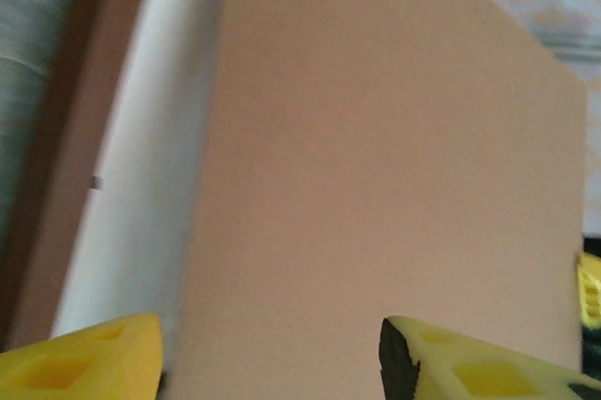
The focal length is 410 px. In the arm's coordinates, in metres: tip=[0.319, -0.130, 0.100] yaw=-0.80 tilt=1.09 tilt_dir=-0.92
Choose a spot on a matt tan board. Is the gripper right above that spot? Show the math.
Matt tan board: pixel (394, 154)
Spot straight below the gripper: (41, 237)
Error right in the image ≈ 0.150 m
Error up in the image ≈ -0.023 m, ignoring height (the point only appears above the landing spot because of the viewpoint)
Image right, in the arm's axes = (cos(yaw), sin(yaw)) = (cos(-0.80), sin(-0.80)) = (0.697, -0.717)
Image up, in the arm's axes = (-sin(yaw), cos(yaw)) = (0.717, 0.697)
Move = error right × image right + error up × image up = 0.150 × (0.697, -0.717) + (-0.023) × (0.717, 0.697) = (0.088, -0.124) m
New position = tip + move = (0.319, -0.130) + (0.088, -0.124) = (0.407, -0.254) m
Length of the move = √(0.088² + (-0.124)²) = 0.152 m
Lined up (within 0.02 m)? 0.152 ≥ 0.02, so no
